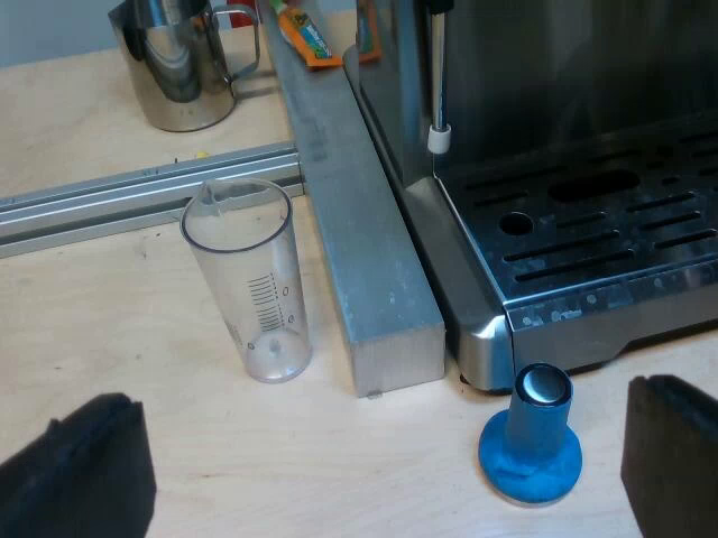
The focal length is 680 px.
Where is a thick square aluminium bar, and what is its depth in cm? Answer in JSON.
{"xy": [359, 223], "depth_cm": 40.7}
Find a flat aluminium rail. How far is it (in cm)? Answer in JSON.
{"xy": [112, 202], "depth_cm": 47.8}
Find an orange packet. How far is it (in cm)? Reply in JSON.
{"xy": [306, 34], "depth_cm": 53.7}
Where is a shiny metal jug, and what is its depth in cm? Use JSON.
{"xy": [180, 67], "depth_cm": 53.5}
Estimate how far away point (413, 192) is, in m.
0.421
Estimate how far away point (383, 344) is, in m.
0.352
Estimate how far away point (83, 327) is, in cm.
43.6
